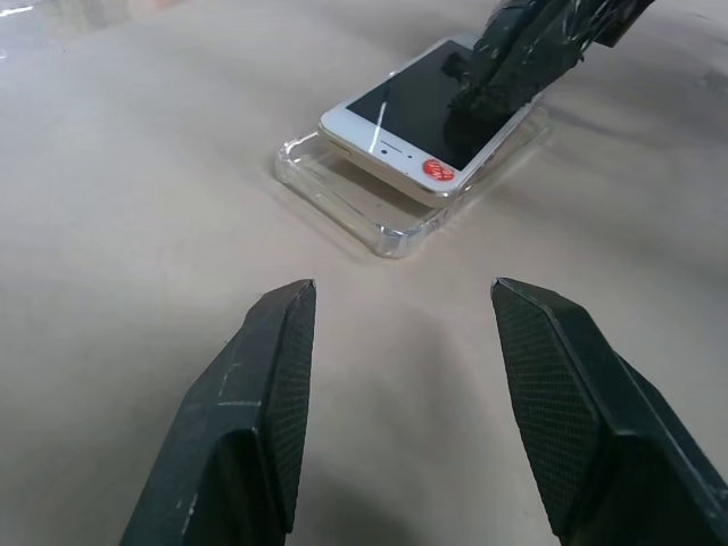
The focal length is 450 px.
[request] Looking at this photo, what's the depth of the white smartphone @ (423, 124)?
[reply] 16.6 cm
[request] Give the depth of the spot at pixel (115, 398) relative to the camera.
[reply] 10.4 cm
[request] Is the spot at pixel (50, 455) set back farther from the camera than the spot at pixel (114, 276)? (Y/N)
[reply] N
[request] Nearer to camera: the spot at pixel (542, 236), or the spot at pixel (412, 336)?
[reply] The spot at pixel (412, 336)
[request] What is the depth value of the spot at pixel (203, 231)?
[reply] 14.2 cm
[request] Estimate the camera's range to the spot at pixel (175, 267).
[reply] 13.1 cm
